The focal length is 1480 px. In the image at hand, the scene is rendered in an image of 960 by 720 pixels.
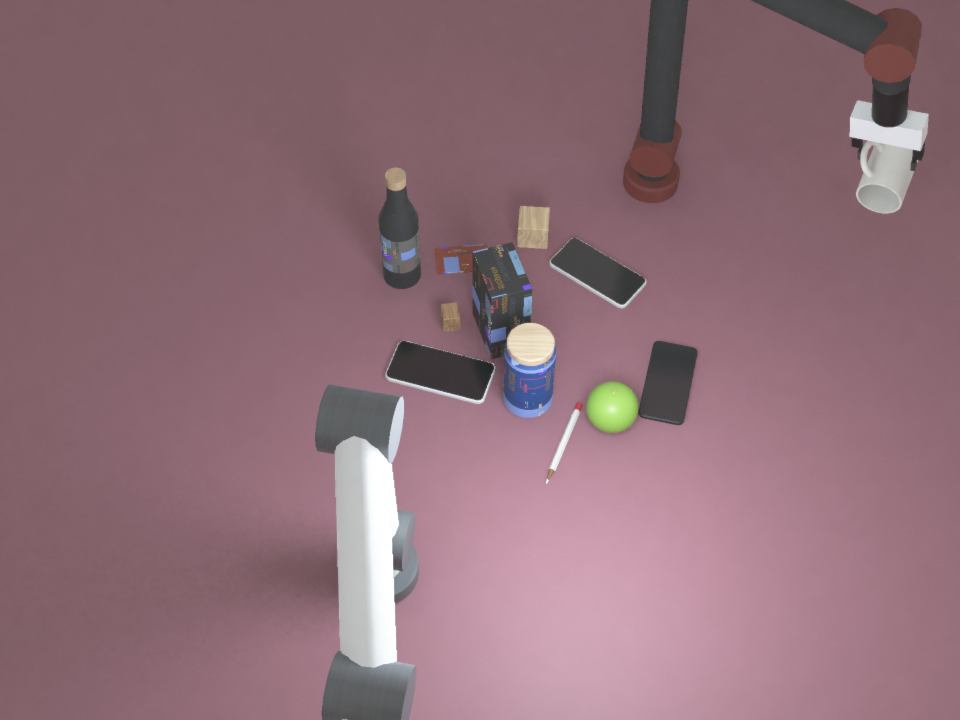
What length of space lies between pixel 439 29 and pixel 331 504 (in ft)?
3.246

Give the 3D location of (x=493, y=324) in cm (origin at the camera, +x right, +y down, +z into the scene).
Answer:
(2.0, -5.2, 217.5)

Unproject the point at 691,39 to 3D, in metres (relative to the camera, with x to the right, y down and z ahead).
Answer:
(0.379, -0.574, 2.653)

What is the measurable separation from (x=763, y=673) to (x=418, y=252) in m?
0.815

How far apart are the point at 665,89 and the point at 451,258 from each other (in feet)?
1.399

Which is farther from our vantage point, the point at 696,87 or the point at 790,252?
the point at 696,87

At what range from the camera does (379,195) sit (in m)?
2.438

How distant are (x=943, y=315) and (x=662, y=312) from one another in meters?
0.436

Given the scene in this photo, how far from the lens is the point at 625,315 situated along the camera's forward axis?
90.40 inches

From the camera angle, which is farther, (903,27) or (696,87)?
(696,87)

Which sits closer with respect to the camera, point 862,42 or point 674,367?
point 862,42

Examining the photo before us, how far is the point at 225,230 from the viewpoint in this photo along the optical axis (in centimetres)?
239.4

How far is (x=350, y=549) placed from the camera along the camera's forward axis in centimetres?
162.3

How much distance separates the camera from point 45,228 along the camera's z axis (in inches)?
94.34

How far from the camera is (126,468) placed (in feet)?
7.008

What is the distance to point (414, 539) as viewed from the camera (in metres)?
2.070

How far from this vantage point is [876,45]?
201.4 centimetres
